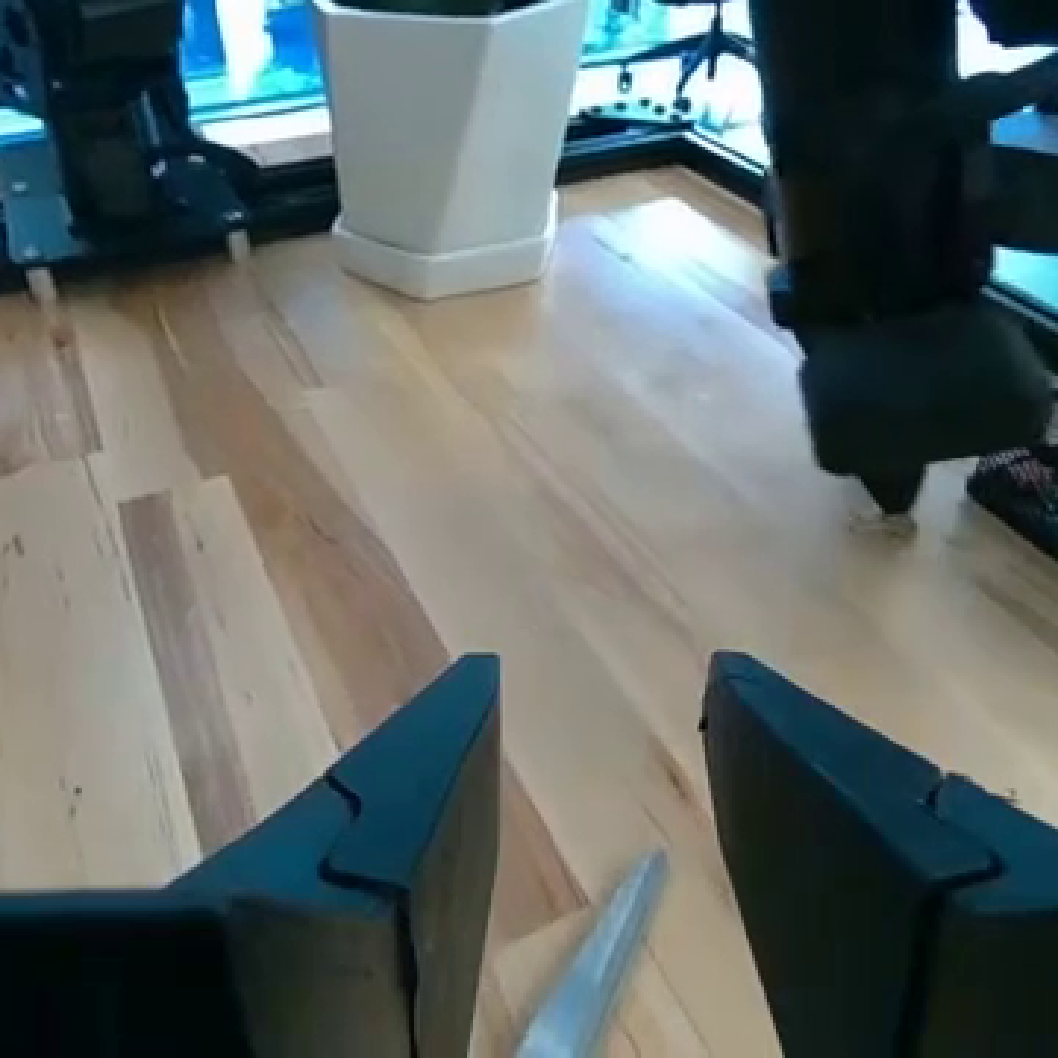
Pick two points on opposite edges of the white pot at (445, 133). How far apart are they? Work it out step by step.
Real size ~ 11.5 cm
Edge pixels: (333, 149), (562, 149)
Apparent size = 562 - 333 = 229 px
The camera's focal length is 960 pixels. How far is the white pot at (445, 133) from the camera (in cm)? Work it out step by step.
Distance = focal length * real size / apparent size = 960 * 11.5 / 229 = 48.2 cm
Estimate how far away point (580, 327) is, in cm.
48.3
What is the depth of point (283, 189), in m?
0.590
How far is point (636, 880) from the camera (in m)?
0.250
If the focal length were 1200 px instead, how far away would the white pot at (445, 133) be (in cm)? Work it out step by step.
Distance = focal length * real size / apparent size = 1200 * 11.5 / 229 = 60.3 cm
